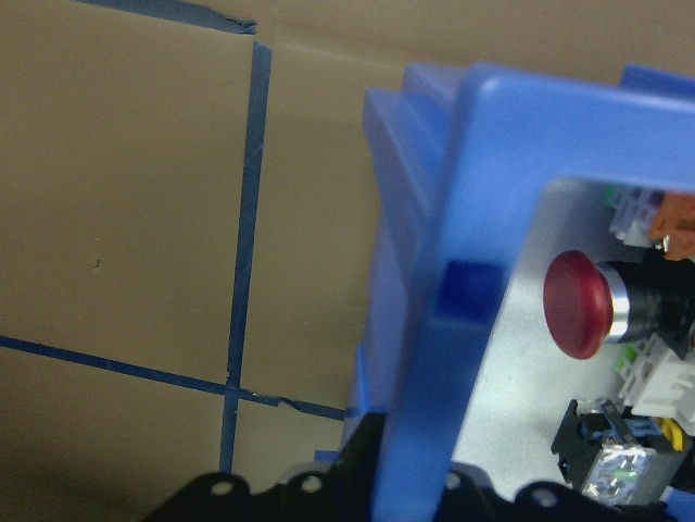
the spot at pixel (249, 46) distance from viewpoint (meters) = 0.260
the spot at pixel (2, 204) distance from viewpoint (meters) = 0.316
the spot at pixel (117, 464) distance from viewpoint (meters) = 0.403
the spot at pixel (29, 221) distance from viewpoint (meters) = 0.319
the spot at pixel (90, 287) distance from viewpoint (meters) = 0.335
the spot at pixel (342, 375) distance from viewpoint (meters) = 0.341
